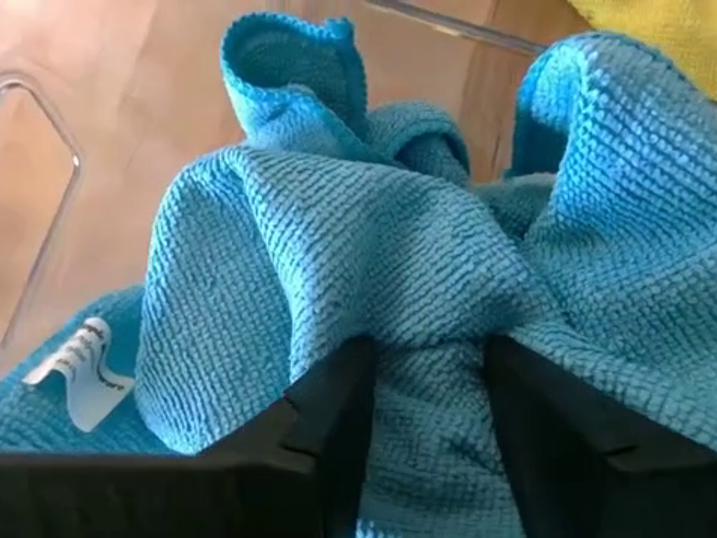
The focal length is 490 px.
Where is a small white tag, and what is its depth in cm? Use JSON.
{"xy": [98, 386], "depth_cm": 12.7}
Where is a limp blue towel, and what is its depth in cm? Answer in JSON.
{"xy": [665, 262], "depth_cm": 9.4}
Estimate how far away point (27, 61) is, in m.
0.21
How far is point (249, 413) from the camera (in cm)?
11.2
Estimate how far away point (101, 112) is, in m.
0.21
